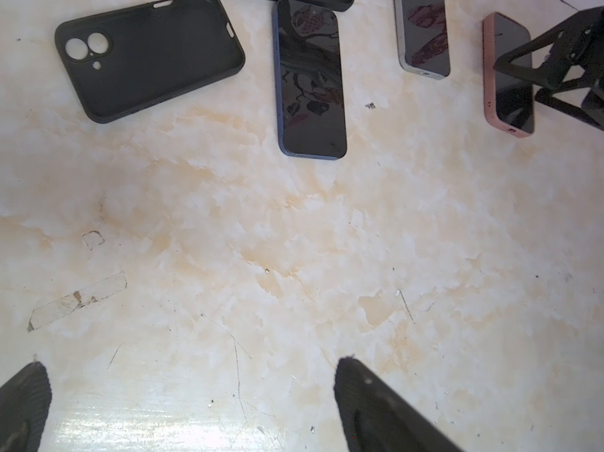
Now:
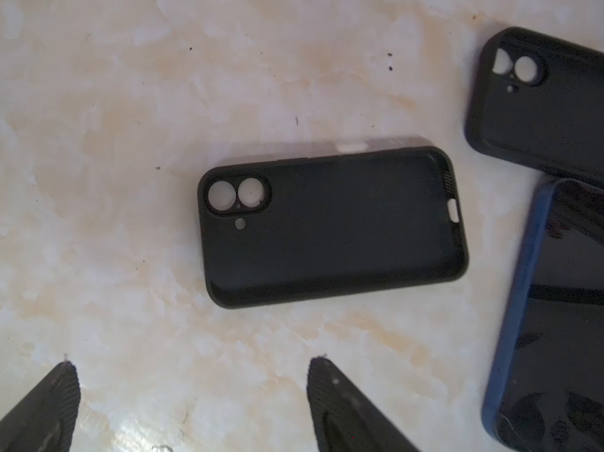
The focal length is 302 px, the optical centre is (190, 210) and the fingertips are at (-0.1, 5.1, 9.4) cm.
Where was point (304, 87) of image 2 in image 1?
out of view
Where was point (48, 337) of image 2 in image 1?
out of view
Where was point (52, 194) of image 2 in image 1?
out of view
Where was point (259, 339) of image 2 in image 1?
[136, 140]
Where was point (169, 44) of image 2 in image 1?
out of view
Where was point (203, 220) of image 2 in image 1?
[68, 68]
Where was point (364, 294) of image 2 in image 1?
[192, 92]
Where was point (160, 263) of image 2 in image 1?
[45, 108]
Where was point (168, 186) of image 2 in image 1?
[32, 51]
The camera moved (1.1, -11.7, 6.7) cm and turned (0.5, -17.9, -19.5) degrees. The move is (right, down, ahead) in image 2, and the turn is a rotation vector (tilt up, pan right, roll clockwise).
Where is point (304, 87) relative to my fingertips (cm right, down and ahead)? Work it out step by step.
In image 1: out of view, so can't triangulate
Depth ~ 18.7 cm
Right of the camera ~ 7.0 cm
Down from the camera ~ -7.1 cm
From the fingertips = (right, down, depth) - fingertips = (7.0, -7.1, 18.7) - (-0.1, 5.1, 9.4) = (7.1, -12.2, 9.3) cm
Between the fingers? no
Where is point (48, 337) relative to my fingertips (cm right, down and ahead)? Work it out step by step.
In image 1: out of view, so can't triangulate
Depth ~ 16.9 cm
Right of the camera ~ -8.0 cm
Down from the camera ~ 6.7 cm
From the fingertips = (right, down, depth) - fingertips = (-8.0, 6.7, 16.9) - (-0.1, 5.1, 9.4) = (-7.9, 1.6, 7.5) cm
Between the fingers? no
